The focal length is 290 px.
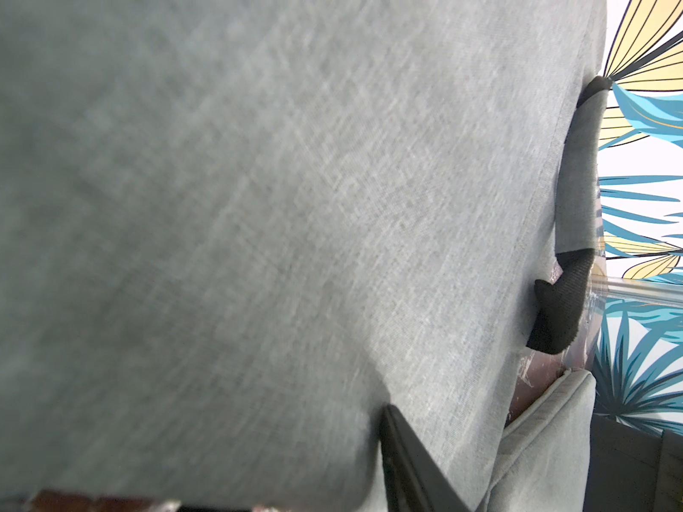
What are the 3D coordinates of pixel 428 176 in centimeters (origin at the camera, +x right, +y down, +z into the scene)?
(2.6, -2.2, 8.8)

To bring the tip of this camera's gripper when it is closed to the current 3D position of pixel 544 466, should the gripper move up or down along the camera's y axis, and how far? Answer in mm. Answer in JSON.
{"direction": "down", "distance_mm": 115}

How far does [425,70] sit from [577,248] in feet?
0.615

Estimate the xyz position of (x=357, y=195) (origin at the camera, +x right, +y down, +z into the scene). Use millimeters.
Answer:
(4, -14, 69)

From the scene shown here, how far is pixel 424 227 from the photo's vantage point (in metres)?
0.091

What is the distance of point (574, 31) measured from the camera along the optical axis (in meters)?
0.184

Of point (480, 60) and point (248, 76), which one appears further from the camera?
point (480, 60)

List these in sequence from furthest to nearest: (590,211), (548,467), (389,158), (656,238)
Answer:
(656,238) > (548,467) > (590,211) > (389,158)

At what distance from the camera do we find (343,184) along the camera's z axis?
0.065 m

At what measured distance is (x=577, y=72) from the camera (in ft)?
0.682

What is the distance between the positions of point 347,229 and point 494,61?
90 mm

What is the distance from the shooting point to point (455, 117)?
3.75 inches

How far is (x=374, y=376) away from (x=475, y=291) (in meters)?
0.062

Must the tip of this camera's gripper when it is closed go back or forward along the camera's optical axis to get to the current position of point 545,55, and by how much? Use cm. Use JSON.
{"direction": "forward", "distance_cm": 5.7}

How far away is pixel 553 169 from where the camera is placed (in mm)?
203

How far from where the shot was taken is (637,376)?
26.47 inches

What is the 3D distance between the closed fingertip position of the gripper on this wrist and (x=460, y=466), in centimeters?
9.1

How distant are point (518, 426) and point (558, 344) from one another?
0.464ft

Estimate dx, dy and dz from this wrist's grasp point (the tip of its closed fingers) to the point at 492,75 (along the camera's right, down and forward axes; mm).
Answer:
(63, -113, 16)

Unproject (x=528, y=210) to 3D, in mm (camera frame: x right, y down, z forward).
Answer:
(106, -24, 173)

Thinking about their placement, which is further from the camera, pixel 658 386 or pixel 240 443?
pixel 658 386

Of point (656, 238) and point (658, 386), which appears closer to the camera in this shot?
point (656, 238)

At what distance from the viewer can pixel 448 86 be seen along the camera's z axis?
89 millimetres

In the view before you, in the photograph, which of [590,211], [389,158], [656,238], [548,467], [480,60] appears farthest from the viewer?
[656,238]

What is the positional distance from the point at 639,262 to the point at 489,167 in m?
0.802

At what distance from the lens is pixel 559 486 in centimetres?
28.6

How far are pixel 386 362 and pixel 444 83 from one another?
8.1cm
